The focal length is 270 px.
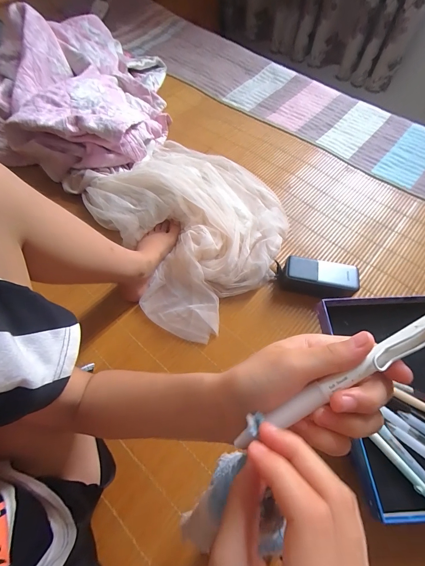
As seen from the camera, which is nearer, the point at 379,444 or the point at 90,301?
the point at 379,444

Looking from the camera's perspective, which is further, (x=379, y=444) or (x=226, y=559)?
(x=379, y=444)

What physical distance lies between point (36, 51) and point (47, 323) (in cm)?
95.9

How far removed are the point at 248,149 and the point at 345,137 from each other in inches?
10.68

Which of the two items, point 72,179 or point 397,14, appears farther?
point 397,14

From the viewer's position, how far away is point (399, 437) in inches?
13.68

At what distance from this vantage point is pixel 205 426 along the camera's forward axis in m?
0.17

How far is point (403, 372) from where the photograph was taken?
0.459 ft

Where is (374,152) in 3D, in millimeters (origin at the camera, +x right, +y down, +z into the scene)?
(439, -354, 739)

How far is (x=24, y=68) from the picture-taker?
740 mm

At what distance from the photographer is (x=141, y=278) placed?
480mm

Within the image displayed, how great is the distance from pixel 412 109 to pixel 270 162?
1.19 metres

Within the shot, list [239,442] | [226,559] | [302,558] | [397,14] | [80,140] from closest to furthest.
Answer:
[302,558] < [226,559] < [239,442] < [80,140] < [397,14]

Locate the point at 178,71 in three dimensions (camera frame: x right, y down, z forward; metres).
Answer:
(-0.147, -0.915, 1.182)

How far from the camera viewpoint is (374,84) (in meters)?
1.24

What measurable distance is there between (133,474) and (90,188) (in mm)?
567

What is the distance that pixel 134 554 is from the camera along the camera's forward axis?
339mm

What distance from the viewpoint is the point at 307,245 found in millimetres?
578

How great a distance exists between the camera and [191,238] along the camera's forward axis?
49.9 cm

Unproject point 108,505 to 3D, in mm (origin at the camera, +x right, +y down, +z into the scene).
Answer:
(-139, 299, 366)

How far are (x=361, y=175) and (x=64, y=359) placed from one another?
29.79 inches

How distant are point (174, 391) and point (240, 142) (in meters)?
0.79

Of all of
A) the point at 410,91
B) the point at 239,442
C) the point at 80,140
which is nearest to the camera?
the point at 239,442
